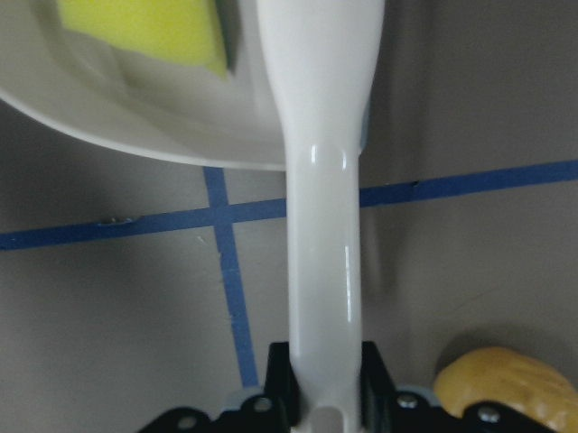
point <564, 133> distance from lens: 0.197 m
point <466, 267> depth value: 0.218 m
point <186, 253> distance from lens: 0.222 m
